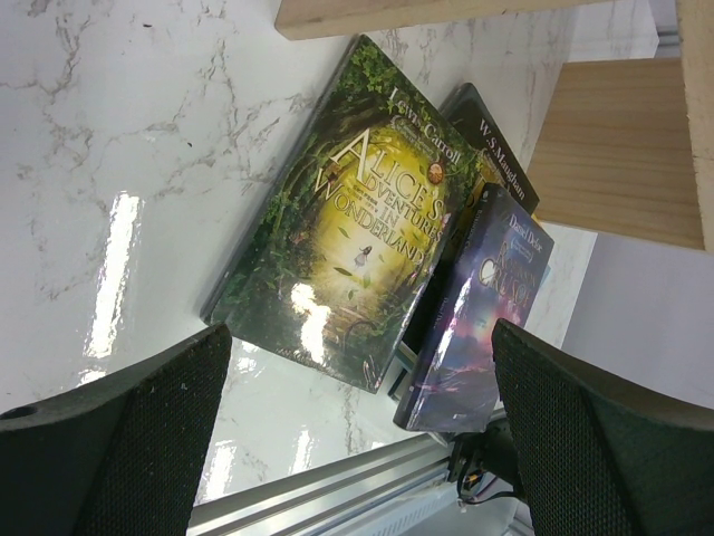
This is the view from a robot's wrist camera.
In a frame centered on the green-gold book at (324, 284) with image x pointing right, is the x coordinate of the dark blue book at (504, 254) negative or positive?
positive
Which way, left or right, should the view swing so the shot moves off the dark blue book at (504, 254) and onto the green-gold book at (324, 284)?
left
